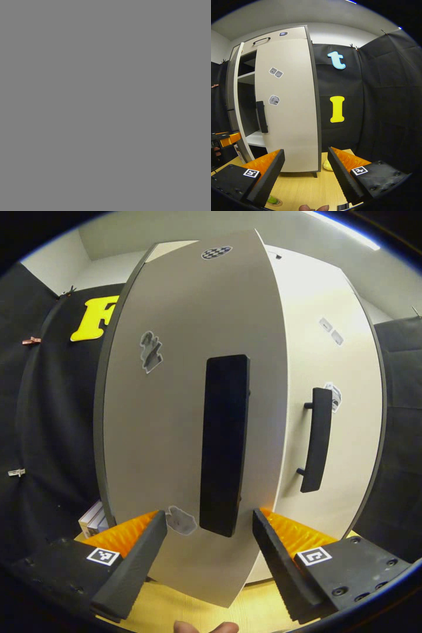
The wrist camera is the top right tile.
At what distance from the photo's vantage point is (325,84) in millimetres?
1008

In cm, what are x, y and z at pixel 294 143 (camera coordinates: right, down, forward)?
(-9.7, 20.3, 39.3)

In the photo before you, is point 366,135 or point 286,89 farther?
point 366,135

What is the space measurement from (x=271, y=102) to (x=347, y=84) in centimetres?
91.7

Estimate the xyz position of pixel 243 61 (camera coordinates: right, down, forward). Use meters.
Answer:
(-0.485, -0.356, 0.430)

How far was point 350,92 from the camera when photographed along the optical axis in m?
1.05

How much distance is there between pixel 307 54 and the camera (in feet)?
1.20

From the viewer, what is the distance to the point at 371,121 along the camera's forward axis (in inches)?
37.36

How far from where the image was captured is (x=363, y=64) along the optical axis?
1.00 meters

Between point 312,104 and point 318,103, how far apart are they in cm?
2.4

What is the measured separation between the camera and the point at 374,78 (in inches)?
34.26

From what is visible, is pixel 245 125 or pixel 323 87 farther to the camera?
pixel 323 87

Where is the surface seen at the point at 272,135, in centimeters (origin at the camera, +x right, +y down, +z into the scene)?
(-19.8, 16.1, 37.9)

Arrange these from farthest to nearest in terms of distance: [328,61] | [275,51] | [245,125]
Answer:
[328,61]
[245,125]
[275,51]

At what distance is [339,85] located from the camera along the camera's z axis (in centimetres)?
103.1

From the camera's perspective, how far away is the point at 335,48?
3.367 ft

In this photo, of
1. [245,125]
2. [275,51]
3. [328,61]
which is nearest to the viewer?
[275,51]

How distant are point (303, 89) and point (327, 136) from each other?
84.6 cm

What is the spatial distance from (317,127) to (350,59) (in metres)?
1.12

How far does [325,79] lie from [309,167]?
93.3cm

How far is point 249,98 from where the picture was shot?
1.964 feet

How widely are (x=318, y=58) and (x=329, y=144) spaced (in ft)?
3.82

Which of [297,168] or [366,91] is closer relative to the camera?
[297,168]
